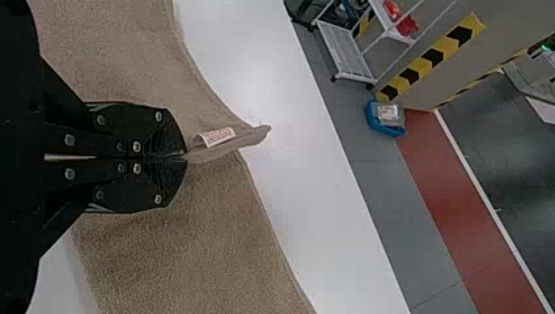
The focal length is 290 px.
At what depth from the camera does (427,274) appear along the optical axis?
1.595m

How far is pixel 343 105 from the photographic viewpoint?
1977 millimetres

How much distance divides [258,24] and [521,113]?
5.506 meters

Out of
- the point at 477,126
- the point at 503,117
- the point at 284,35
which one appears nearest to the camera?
the point at 284,35

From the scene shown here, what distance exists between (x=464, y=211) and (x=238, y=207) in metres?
2.341

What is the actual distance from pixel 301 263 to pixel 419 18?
212.8cm

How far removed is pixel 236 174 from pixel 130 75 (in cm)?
15.4

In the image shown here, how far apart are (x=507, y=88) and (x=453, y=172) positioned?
3.641m

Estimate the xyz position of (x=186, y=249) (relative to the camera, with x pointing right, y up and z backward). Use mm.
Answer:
(-85, -83, -252)

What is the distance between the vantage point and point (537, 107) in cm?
516.9

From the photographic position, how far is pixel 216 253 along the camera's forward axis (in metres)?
0.263

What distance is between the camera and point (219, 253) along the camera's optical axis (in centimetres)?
26.5

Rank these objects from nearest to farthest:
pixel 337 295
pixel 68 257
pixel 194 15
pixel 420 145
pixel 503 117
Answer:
pixel 68 257, pixel 337 295, pixel 194 15, pixel 420 145, pixel 503 117

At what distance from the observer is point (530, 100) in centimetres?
521.2

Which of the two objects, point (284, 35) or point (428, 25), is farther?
point (428, 25)

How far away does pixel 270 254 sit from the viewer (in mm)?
287

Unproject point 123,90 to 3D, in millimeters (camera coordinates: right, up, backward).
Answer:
(-161, 66, -288)

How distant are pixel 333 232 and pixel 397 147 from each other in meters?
1.893

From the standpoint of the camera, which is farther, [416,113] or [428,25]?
[416,113]

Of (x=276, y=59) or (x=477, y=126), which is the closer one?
(x=276, y=59)

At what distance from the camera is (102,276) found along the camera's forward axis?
217 millimetres

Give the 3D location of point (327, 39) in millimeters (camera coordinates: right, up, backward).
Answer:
(351, 880, -2152)

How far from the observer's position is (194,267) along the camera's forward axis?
24.9 cm
